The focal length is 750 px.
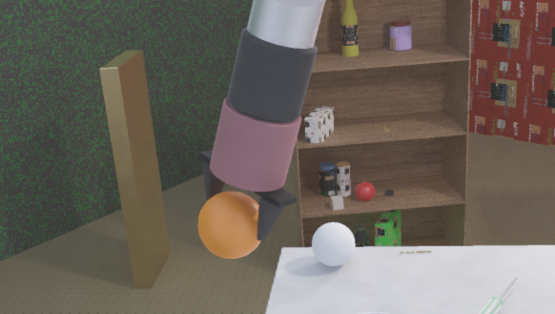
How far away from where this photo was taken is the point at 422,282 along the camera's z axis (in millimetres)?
1079

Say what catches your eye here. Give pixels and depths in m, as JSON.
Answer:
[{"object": "screwdriver", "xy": [487, 313], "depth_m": 0.956}]

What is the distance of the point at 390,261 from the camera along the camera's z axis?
1.15m

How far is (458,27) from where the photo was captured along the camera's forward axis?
2715 mm

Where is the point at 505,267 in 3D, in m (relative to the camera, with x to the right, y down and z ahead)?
(0.342, 0.166, 1.103)

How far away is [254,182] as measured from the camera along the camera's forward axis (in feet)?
2.10

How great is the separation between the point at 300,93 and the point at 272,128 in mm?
38

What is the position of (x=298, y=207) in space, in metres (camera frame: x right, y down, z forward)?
(0.082, 0.192, 2.837)

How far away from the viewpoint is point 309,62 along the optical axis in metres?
0.61

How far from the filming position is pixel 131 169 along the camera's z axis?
2.74 metres

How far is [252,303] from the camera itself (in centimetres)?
275.2

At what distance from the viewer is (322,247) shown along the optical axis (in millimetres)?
1116
